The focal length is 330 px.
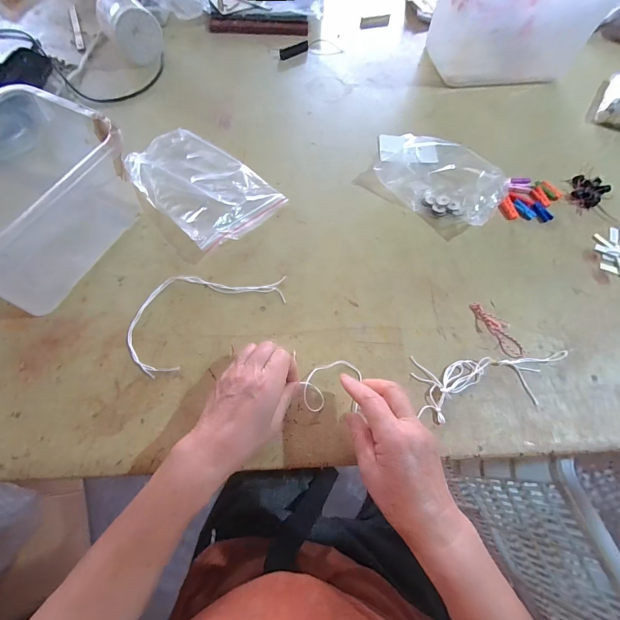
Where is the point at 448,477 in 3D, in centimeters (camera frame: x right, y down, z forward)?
(30.8, 37.9, 74.6)

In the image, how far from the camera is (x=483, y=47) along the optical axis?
58.4 cm

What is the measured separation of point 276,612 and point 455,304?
0.379 m

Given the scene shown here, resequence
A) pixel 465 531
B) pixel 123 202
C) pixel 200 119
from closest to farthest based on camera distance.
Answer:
pixel 465 531
pixel 123 202
pixel 200 119

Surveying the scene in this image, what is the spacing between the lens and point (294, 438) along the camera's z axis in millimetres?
345

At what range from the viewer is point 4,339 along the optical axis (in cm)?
36.1

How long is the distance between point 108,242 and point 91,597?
0.397 m

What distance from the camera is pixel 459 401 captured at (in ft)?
1.233

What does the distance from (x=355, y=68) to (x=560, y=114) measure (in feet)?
1.229

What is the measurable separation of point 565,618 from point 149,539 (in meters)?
0.662

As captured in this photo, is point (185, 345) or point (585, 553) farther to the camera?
point (585, 553)

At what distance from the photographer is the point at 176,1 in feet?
2.257

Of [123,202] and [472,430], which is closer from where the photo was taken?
[472,430]

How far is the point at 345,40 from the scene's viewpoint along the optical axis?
69.6 cm

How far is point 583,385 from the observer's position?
1.314ft

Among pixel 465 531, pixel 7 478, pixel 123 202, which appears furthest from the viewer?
pixel 123 202

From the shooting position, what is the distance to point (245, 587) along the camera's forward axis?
0.290 meters

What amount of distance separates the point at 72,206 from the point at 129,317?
158mm

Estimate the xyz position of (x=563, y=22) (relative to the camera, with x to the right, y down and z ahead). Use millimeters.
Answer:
(395, -451, 563)

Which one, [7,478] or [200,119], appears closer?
[7,478]

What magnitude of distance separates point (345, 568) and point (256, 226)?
0.454 m

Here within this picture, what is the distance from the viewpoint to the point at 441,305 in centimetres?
43.1

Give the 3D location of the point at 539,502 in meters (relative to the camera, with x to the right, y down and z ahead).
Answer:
(0.346, 0.293, 0.513)
